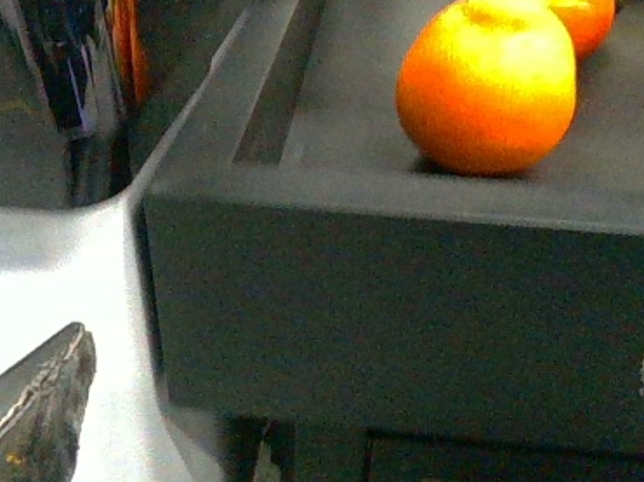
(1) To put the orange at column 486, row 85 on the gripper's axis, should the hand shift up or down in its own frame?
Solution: Down.
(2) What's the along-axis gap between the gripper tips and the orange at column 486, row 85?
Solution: Approx. 21.1 cm.
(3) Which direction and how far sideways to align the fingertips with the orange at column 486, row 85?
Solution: 7.0 cm right.
